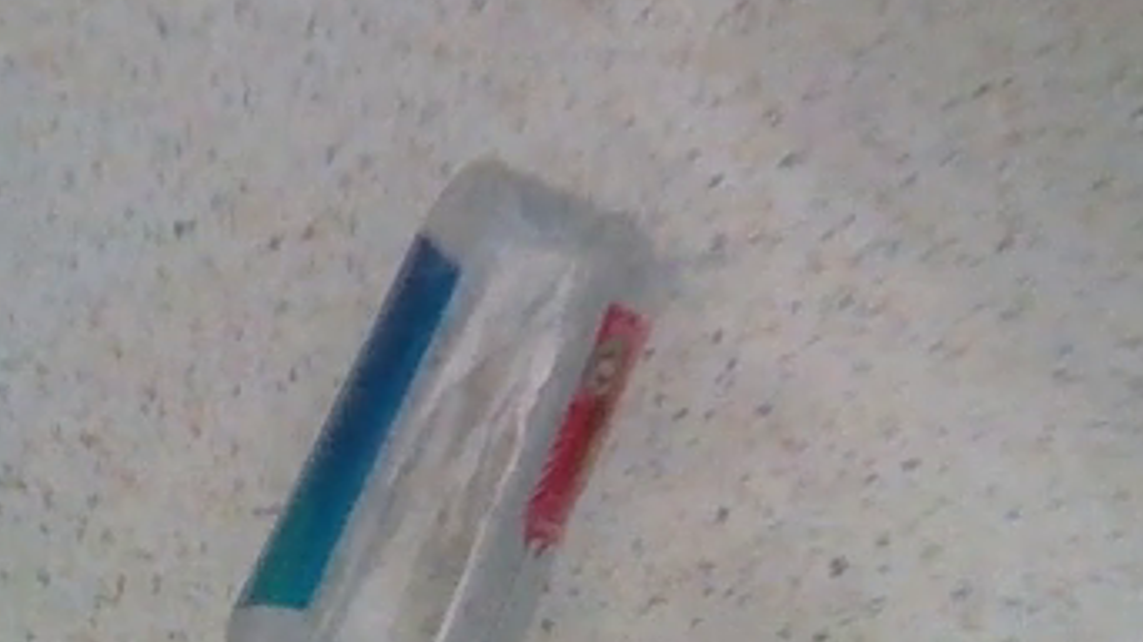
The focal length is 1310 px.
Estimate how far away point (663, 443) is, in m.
0.309
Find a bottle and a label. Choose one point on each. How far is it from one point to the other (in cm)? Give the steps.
Bottle: pixel (382, 616), depth ~ 26.0 cm
Label: pixel (619, 346), depth ~ 27.4 cm
Difference across the image ~ 7.1 cm
Depth difference = 27.4 - 26.0 = 1.4 cm
Total distance = sqrt(difference across the image**2 + depth difference**2) = sqrt(7.1**2 + 1.4**2) = 7.2 cm
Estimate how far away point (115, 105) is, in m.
0.360
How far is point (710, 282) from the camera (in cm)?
31.8
